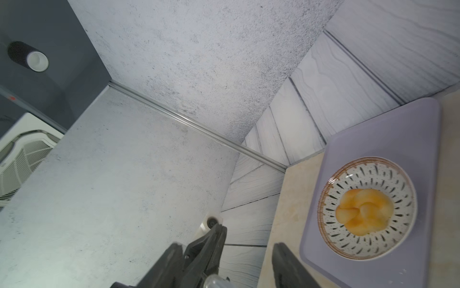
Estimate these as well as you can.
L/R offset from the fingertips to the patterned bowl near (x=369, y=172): 300 millimeters right.
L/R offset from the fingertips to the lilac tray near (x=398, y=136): 349 millimeters right.
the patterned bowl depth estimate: 342 millimeters.
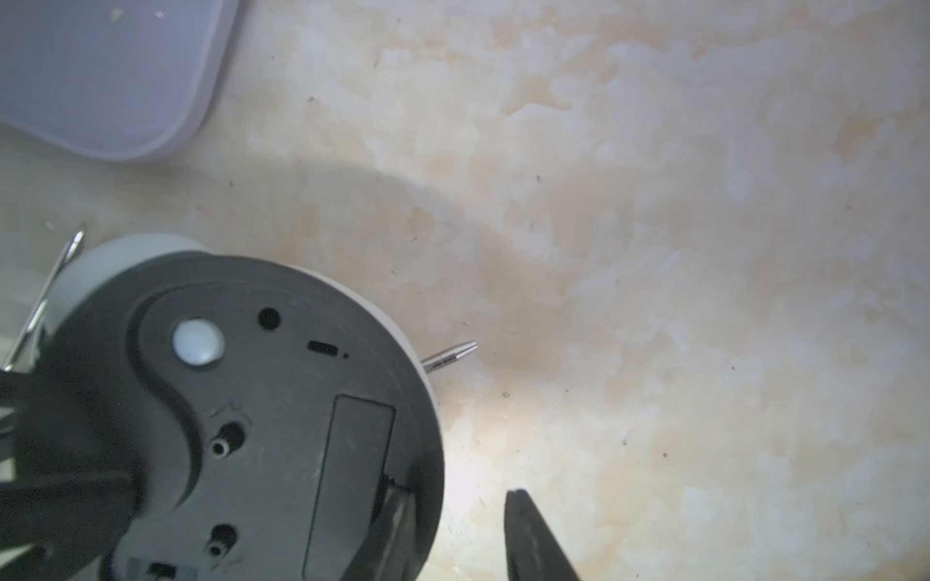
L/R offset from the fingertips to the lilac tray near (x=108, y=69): 135 millimeters left.
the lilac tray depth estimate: 124 millimeters.
